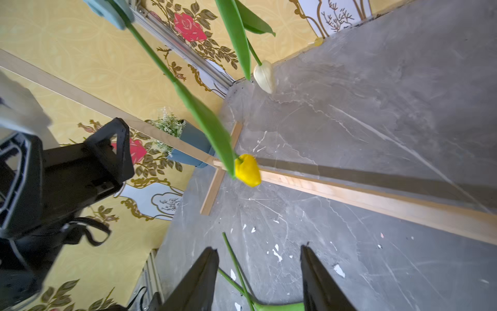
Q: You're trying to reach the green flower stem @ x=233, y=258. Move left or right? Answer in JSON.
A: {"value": "left"}
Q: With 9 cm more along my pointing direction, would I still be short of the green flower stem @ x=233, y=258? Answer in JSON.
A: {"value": true}
